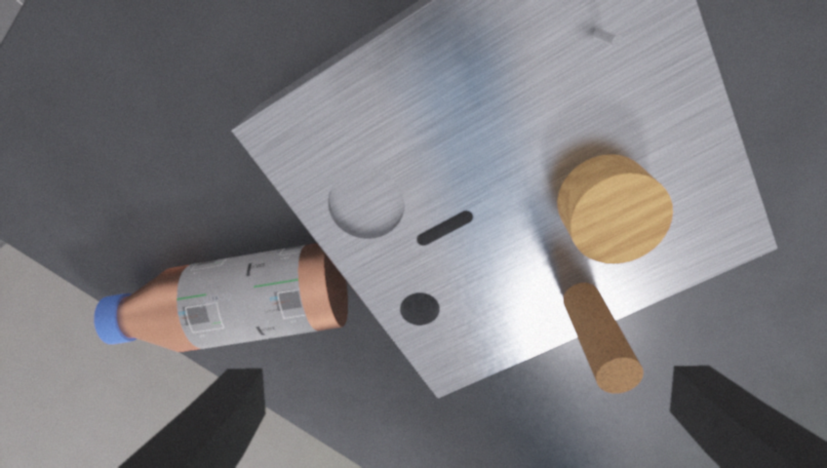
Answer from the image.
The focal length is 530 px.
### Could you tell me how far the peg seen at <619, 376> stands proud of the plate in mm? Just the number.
61

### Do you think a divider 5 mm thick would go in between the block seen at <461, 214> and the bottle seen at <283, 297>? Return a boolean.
true

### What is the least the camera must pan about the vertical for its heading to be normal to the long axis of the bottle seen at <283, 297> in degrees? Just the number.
11

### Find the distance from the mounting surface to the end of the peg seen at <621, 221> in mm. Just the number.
26

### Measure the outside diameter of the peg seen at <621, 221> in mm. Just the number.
46

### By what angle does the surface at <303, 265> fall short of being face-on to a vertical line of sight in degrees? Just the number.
62

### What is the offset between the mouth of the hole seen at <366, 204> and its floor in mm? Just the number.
5

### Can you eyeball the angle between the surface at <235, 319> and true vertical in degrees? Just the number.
84

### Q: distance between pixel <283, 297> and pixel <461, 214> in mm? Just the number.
109

